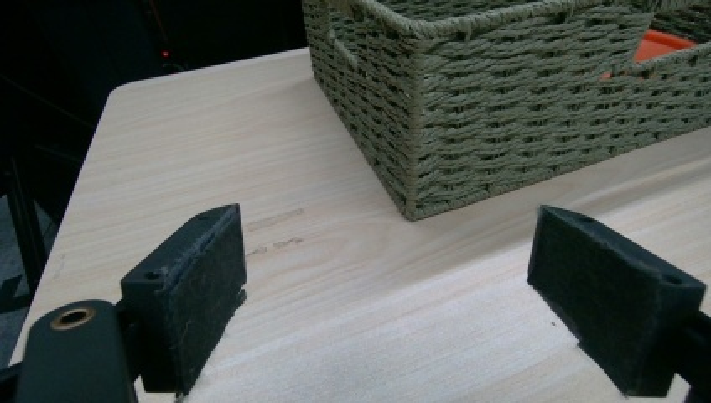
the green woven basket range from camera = 204 mm
